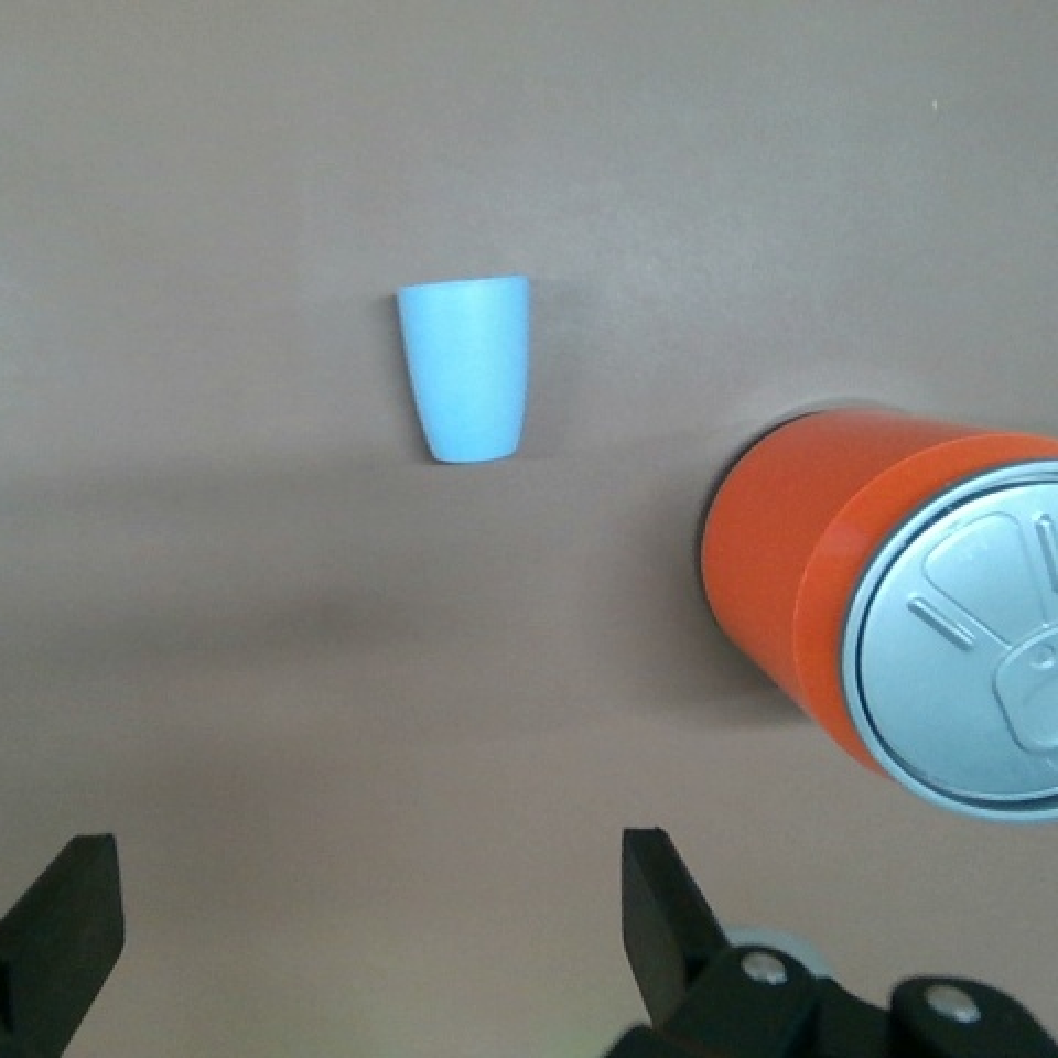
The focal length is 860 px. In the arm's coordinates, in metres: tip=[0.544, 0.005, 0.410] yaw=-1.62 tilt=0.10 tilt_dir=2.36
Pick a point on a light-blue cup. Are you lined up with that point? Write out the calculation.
Light-blue cup: at (463, 325)
Where the gripper would land: (449, 501)
Gap right in the image ~ 0.011 m
Gap up in the image ~ 0.113 m
Image right, in the arm's axes = (cos(yaw), sin(yaw)) = (cos(-1.62), sin(-1.62)) = (-0.049, -0.999)
Image up, in the arm's axes = (-sin(yaw), cos(yaw)) = (0.999, -0.049)
Move = gap right * image right + gap up * image up = 0.011 * (-0.049, -0.999) + 0.113 * (0.999, -0.049) = (0.112, -0.017) m
Target = tip + move = (0.544, 0.005) + (0.112, -0.017) = (0.656, -0.012) m
Length of the move = sqrt(0.112**2 + (-0.017)**2) = 0.113 m
Lined up (within 0.02 m)? 0.113 >= 0.02, so no
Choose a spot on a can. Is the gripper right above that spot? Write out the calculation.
Can: at (920, 574)
Where the gripper would land: (449, 501)
Gap right in the image ~ 0.210 m
Gap up in the image ~ 0.000 m
Image right, in the arm's axes = (cos(yaw), sin(yaw)) = (cos(-1.62), sin(-1.62)) = (-0.049, -0.999)
Image up, in the arm's axes = (-sin(yaw), cos(yaw)) = (0.999, -0.049)
Move = gap right * image right + gap up * image up = 0.210 * (-0.049, -0.999) + 0.000 * (0.999, -0.049) = (-0.010, -0.210) m
Target = tip + move = (0.544, 0.005) + (-0.010, -0.210) = (0.534, -0.205) m
Length of the move = sqrt((-0.010)**2 + (-0.210)**2) = 0.210 m
Lined up (within 0.02 m)? 0.210 >= 0.02, so no
